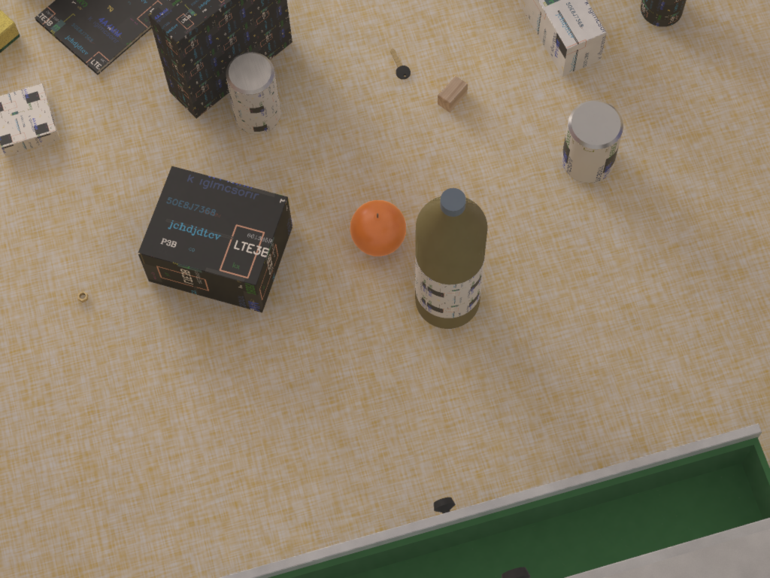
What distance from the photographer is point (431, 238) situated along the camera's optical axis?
6.391 ft

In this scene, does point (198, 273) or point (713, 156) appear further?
point (713, 156)

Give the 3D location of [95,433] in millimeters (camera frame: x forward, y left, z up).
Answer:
(2123, 381, -189)

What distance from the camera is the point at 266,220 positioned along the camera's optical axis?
212.9cm

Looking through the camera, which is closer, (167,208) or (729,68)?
(167,208)

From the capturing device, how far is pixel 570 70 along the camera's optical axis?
230.7cm

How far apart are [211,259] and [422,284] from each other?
0.28 m

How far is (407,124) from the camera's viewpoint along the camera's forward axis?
2290 mm

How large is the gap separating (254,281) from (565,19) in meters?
0.58

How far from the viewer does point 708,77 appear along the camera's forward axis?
231.2cm

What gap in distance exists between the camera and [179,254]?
6.929ft

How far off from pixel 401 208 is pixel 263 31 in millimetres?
315

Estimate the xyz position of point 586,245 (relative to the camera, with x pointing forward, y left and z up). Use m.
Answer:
(2.214, -0.276, 0.059)

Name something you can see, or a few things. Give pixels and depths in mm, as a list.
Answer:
- can (253, 92): 2177 mm

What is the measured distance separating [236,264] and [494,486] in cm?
44.2

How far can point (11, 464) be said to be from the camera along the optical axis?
2.11 metres

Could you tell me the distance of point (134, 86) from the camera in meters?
2.32
